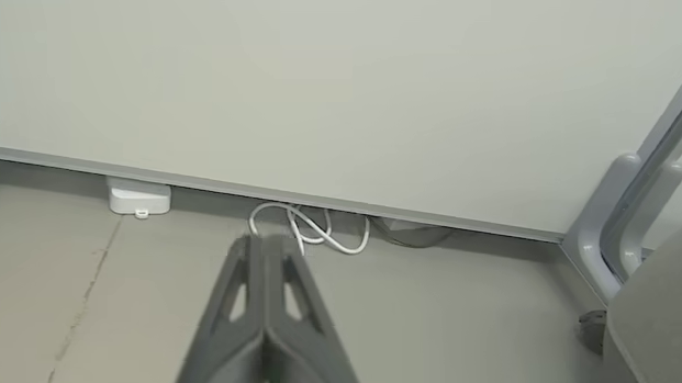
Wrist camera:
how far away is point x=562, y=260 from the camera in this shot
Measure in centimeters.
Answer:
Approximately 100 centimeters.
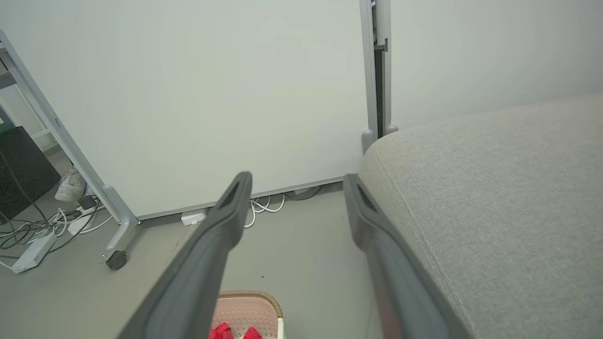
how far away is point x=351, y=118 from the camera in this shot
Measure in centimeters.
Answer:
Approximately 73 centimeters.
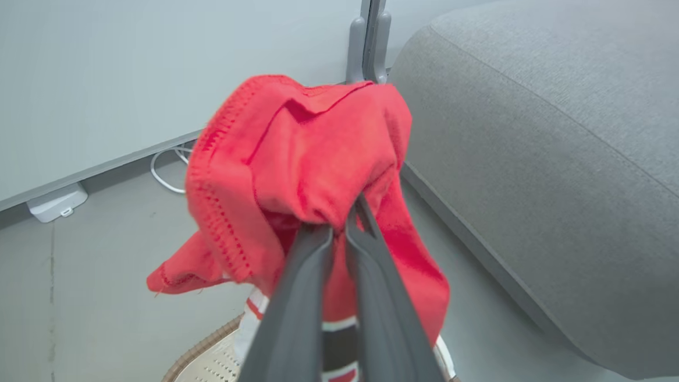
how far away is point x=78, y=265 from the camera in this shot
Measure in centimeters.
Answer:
Approximately 51 centimeters.
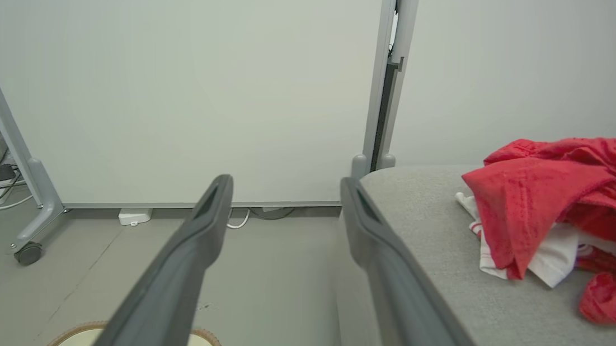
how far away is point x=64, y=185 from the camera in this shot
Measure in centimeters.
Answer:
Approximately 76 centimeters.
